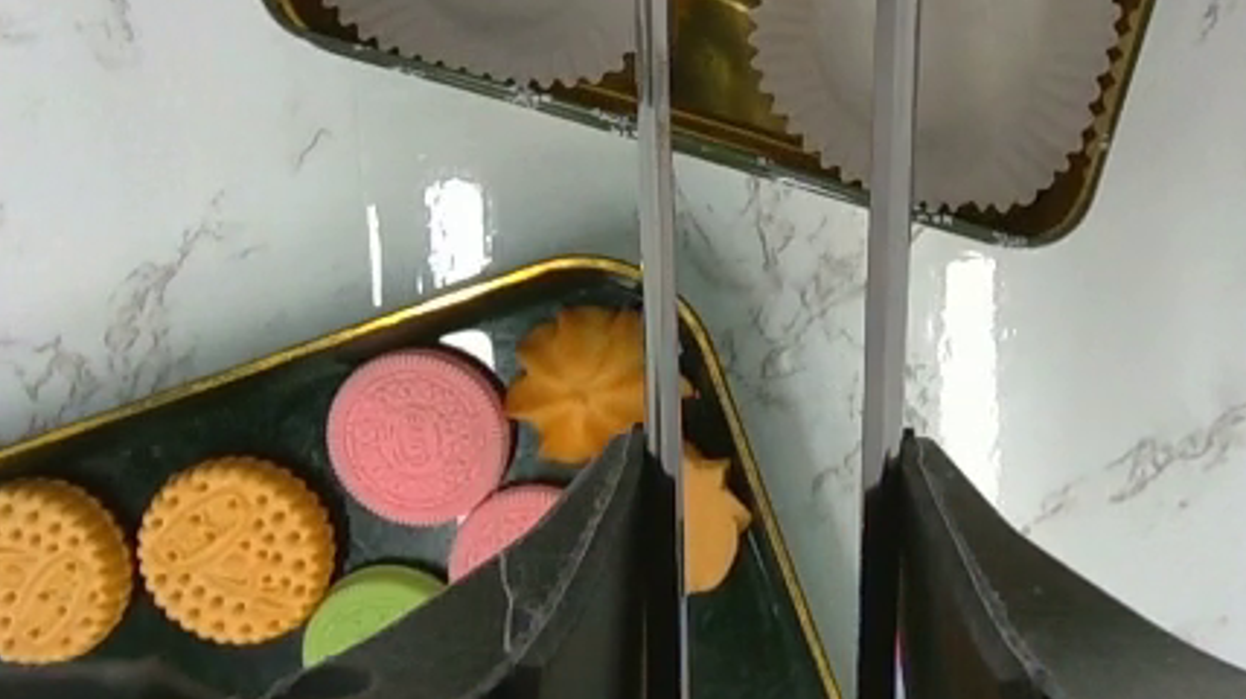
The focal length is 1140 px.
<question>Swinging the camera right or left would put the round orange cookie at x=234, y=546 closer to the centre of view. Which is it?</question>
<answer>left</answer>
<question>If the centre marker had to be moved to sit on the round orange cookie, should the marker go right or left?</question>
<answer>left</answer>
